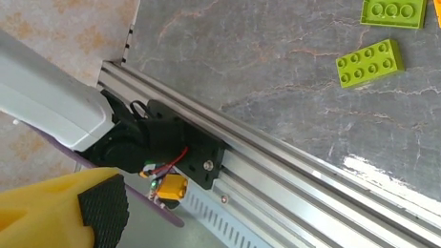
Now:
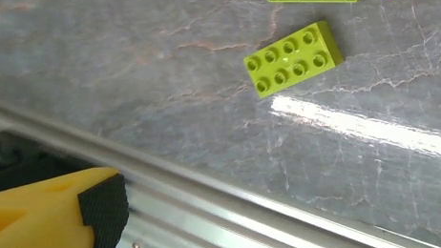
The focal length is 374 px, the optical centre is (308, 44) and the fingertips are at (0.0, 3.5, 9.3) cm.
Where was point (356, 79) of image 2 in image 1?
[411, 85]
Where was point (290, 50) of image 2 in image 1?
[368, 55]
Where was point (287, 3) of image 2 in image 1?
[372, 26]
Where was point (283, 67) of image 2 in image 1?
[361, 66]
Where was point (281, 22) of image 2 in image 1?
[366, 40]
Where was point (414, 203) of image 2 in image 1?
out of view
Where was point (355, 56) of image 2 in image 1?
[413, 68]
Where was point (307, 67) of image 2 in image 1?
[378, 67]
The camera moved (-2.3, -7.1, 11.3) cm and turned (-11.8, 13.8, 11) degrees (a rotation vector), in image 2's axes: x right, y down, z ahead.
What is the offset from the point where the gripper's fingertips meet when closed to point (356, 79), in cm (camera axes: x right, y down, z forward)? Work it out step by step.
Same point in image 1: (411, 85)
Lens distortion: small
With the camera's turn undone = (411, 85) rotated by (11.8, -13.8, -11) degrees = (317, -4)
Shift in y = -4 - 79 = -83 px
Pixels from centre = -4 - 44 = -48 px
Depth = (focal length * move down - pixels from centre * move ahead) / shift = (374 * (-7.1) - (-48) * 11.3) / (-83) = (-2655.4 - (-542.4)) / (-83) = -2113 / (-83) = 25.5 cm
Right of the camera = (x - centre x) * depth / focal length = (356 - 308) * 25.5 / 374 = 3.3 cm
Down from the camera = (y - centre y) * depth / focal length = (79 - 44) * 25.5 / 374 = 2.4 cm
Offset = (right, down, depth) - fingertips = (3.3, 2.4, 25.5) - (0.0, 3.5, 9.3) = (3.3, -1.1, 16.2) cm
Would the fingertips close on that exact spot? no
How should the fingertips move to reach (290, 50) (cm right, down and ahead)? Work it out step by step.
Same point in image 1: (368, 55)
Lens distortion: small
With the camera's turn undone = (368, 55) rotated by (11.8, -13.8, -11) degrees = (271, -25)
Shift in y = -25 - 50 = -75 px
Pixels from centre = -25 - 44 = -69 px
Depth = (focal length * move down - pixels from centre * move ahead) / shift = (374 * (-7.1) - (-69) * 11.3) / (-75) = (-2655.4 - (-779.7)) / (-75) = -1875.7 / (-75) = 25.0 cm
Right of the camera = (x - centre x) * depth / focal length = (290 - 308) * 25.0 / 374 = -1.2 cm
Down from the camera = (y - centre y) * depth / focal length = (50 - 44) * 25.0 / 374 = 0.4 cm
Offset = (right, down, depth) - fingertips = (-1.2, 0.4, 25.0) - (0.0, 3.5, 9.3) = (-1.2, -3.1, 15.7) cm
Would the fingertips close on that exact spot? no
